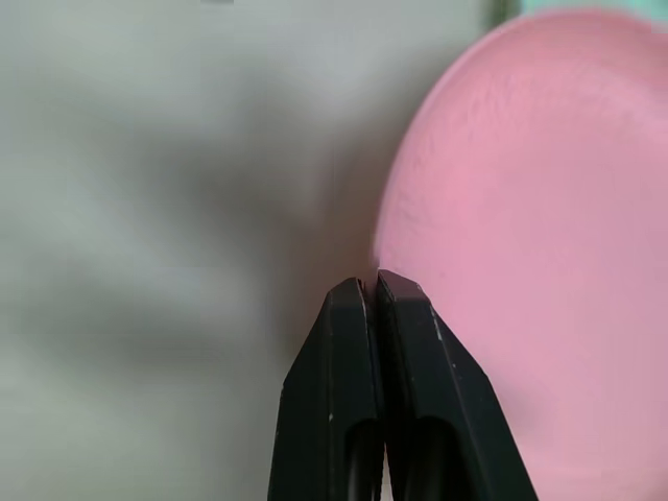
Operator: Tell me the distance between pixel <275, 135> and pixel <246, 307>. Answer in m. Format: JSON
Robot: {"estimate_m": 0.059}
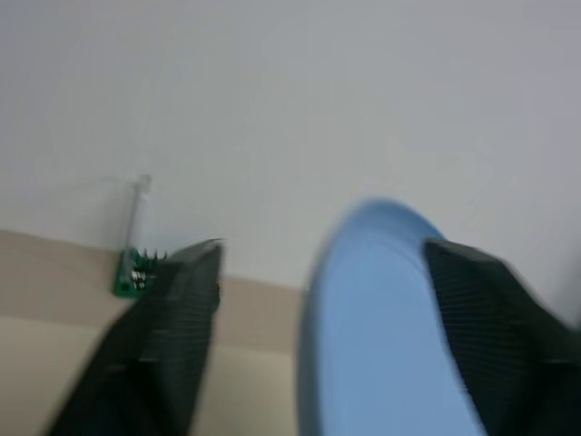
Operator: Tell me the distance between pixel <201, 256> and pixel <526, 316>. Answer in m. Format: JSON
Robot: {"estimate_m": 0.068}
